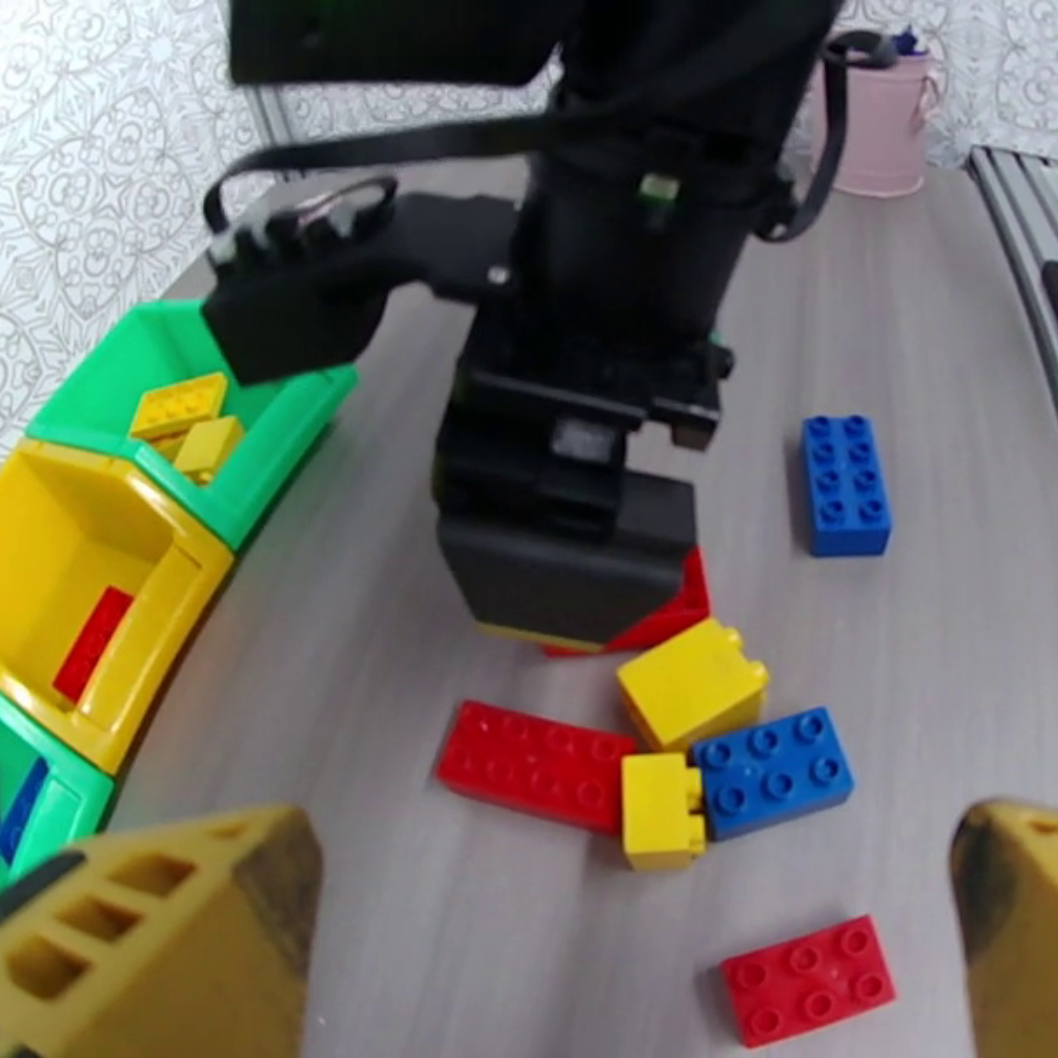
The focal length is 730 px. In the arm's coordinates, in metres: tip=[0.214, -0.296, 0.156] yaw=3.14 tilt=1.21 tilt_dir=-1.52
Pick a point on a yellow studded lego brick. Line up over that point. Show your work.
Yellow studded lego brick: at (689, 688)
Going straight down, the gripper lands at: (683, 956)
Error right in the picture ~ 0.006 m
Error up in the picture ~ 0.085 m
Picture right, in the arm's axes = (cos(yaw), sin(yaw)) = (cos(3.14), sin(3.14)) = (-1.000, 0.002)
Picture up, in the arm's axes = (-sin(yaw), cos(yaw)) = (-0.002, -1.000)
Move = error right * picture right + error up * picture up = 0.006 * (-1.000, 0.002) + 0.085 * (-0.002, -1.000) = (-0.006, -0.085) m
Target = tip + move = (0.214, -0.296) + (-0.006, -0.085) = (0.208, -0.381) m
Distance to move = sqrt((-0.006)**2 + (-0.085)**2) = 0.085 m
Lined up before moving (within 0.02 m)? 0.085 >= 0.02, so no
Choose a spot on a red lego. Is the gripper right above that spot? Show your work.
Red lego: at (820, 978)
Going straight down, the gripper lands at: (683, 956)
Error right in the picture ~ 0.041 m
Error up in the picture ~ -0.013 m
Picture right, in the arm's axes = (cos(yaw), sin(yaw)) = (cos(3.14), sin(3.14)) = (-1.000, 0.002)
Picture up, in the arm's axes = (-sin(yaw), cos(yaw)) = (-0.002, -1.000)
Move = error right * picture right + error up * picture up = 0.041 * (-1.000, 0.002) + (-0.013) * (-0.002, -1.000) = (-0.041, 0.013) m
Target = tip + move = (0.214, -0.296) + (-0.041, 0.013) = (0.173, -0.283) m
Distance to move = sqrt((-0.041)**2 + 0.013**2) = 0.043 m
Lined up (within 0.02 m)? 0.043 >= 0.02, so no
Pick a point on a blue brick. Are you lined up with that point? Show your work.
Blue brick: at (771, 773)
Going straight down, the gripper lands at: (683, 956)
Error right in the picture ~ 0.031 m
Error up in the picture ~ 0.057 m
Picture right, in the arm's axes = (cos(yaw), sin(yaw)) = (cos(3.14), sin(3.14)) = (-1.000, 0.002)
Picture up, in the arm's axes = (-sin(yaw), cos(yaw)) = (-0.002, -1.000)
Move = error right * picture right + error up * picture up = 0.031 * (-1.000, 0.002) + 0.057 * (-0.002, -1.000) = (-0.031, -0.057) m
Target = tip + move = (0.214, -0.296) + (-0.031, -0.057) = (0.183, -0.353) m
Distance to move = sqrt((-0.031)**2 + (-0.057)**2) = 0.065 m
Lined up (within 0.02 m)? 0.065 >= 0.02, so no
